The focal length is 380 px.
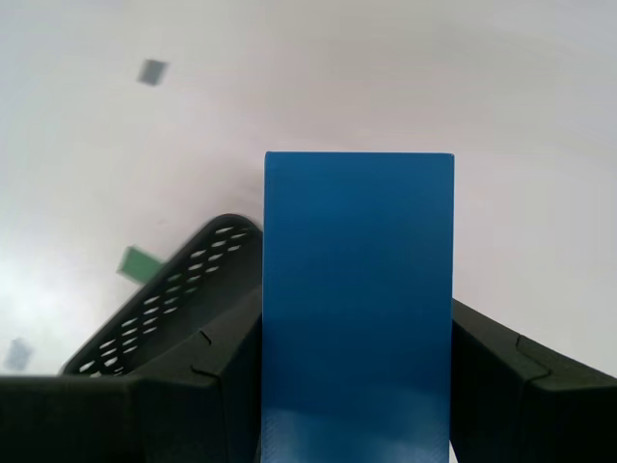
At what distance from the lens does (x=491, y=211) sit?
0.848 feet

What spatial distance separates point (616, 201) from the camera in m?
0.249
